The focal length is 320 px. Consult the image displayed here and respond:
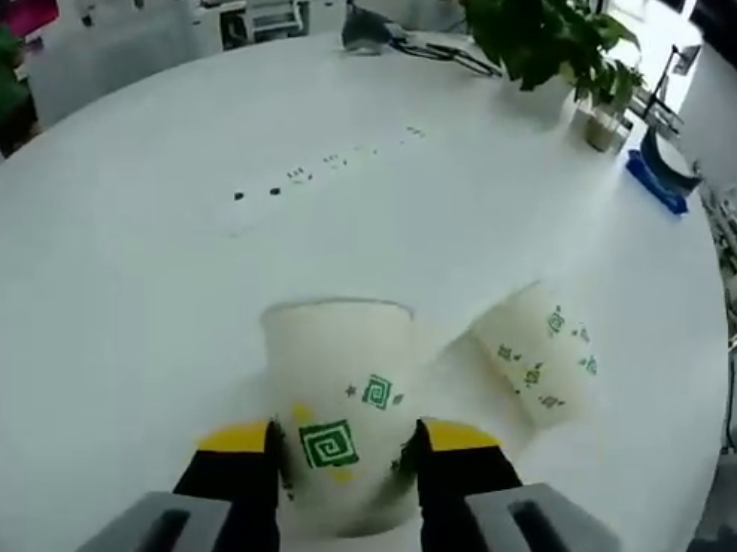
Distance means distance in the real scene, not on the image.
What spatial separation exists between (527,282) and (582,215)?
177 millimetres

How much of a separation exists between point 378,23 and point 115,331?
0.795 m

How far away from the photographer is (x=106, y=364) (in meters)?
0.163

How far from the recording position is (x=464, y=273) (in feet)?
0.813

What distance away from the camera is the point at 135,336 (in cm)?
18.0

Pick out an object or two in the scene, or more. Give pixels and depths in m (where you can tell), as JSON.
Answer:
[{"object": "potted plant", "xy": [546, 26]}, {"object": "white paper cup", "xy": [337, 403], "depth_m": 0.089}, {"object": "white round table", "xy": [111, 291], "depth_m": 0.196}, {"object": "smaller pot", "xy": [598, 127]}]

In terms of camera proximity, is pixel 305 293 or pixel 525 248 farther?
pixel 525 248

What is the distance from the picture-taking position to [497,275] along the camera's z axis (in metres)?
0.252

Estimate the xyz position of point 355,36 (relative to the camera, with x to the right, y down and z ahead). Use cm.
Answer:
(-1.6, -53.8, 56.2)

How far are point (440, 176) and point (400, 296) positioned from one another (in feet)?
0.532

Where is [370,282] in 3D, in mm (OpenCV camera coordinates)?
(2, 5, 232)

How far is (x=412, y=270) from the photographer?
24.3cm

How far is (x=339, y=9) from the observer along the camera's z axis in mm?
2135

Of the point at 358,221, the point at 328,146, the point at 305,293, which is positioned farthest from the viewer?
the point at 328,146

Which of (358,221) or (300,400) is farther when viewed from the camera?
(358,221)

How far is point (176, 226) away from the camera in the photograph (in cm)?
24.2

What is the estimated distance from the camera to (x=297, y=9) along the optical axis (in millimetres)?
1948

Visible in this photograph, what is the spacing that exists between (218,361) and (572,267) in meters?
0.323
